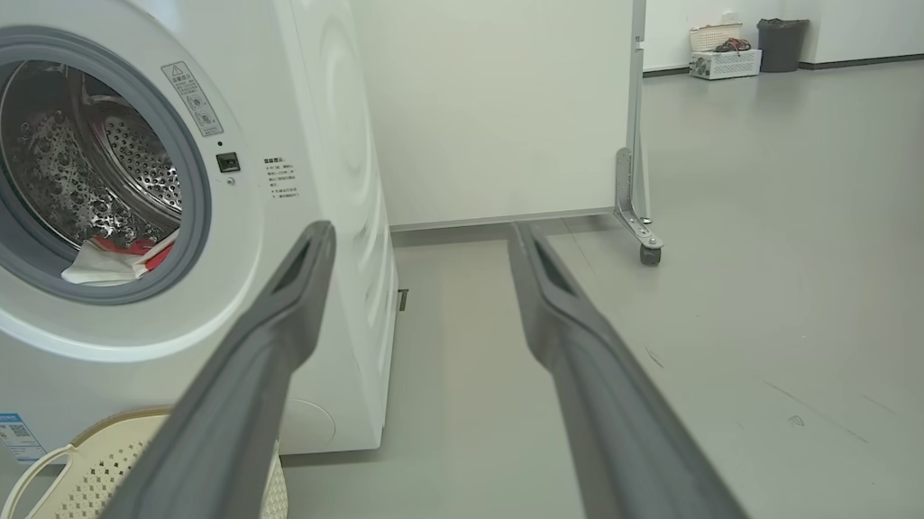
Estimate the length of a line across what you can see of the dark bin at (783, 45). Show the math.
Physical span: about 27.1 cm
Endpoints: (783, 21), (783, 71)
Apparent span = 71 - 21 = 50 px
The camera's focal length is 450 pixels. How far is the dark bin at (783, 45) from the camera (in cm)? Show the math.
Depth = focal length * physical span / apparent span = 450 * 27.1 / 50 = 243.9 cm
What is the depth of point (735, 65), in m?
2.500
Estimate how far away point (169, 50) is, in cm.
43.7
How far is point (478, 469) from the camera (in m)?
0.630
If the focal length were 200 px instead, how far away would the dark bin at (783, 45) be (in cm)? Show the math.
Depth = focal length * physical span / apparent span = 200 * 27.1 / 50 = 108.4 cm
